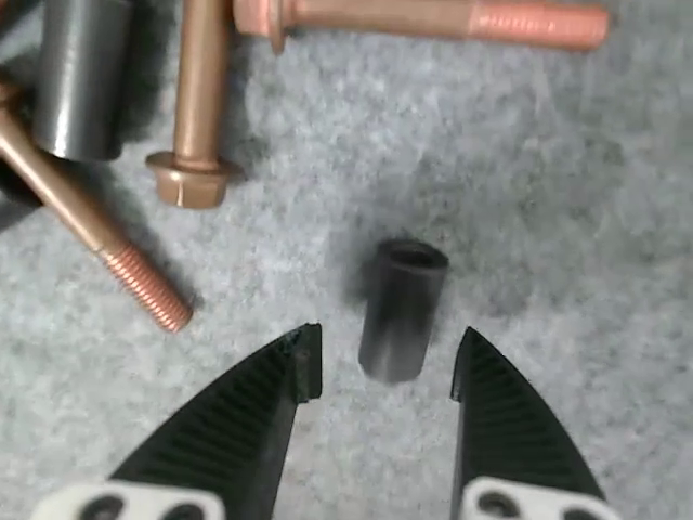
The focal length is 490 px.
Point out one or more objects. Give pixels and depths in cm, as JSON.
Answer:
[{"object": "lone black sleeve", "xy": [403, 309], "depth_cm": 11.8}]

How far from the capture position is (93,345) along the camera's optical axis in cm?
14.5

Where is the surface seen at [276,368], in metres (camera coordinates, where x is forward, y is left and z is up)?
(0.112, 0.018, -0.025)

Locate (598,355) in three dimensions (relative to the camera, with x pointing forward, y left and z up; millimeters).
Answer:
(144, -71, -28)

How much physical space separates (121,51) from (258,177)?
3.9 centimetres

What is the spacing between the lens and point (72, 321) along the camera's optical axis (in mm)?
141

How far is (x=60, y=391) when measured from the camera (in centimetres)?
15.2

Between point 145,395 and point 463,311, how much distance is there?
101 millimetres

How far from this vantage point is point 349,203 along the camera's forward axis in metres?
0.12

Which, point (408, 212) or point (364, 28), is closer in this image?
point (364, 28)

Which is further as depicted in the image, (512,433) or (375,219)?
(375,219)

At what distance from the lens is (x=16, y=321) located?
142 mm

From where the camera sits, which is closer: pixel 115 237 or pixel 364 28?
pixel 364 28

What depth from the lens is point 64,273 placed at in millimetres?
135

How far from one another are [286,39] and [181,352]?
92 millimetres

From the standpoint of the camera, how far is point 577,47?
10.4 cm

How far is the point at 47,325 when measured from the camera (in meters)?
0.14

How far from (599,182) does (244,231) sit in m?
0.09
